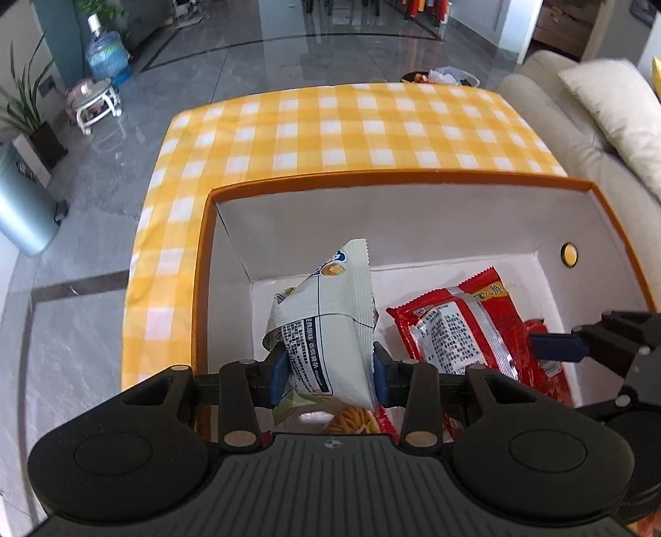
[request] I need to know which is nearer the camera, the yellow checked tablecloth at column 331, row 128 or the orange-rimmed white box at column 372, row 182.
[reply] the orange-rimmed white box
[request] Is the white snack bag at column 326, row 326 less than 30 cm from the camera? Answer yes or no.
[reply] yes
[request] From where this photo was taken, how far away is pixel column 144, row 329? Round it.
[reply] 23 cm
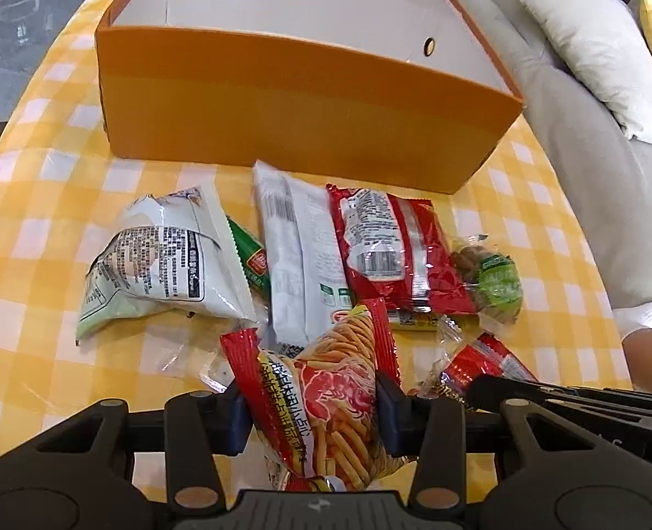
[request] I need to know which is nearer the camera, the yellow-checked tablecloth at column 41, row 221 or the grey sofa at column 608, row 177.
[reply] the yellow-checked tablecloth
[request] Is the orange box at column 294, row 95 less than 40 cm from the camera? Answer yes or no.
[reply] yes
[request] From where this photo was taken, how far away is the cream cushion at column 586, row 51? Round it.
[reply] 59 cm
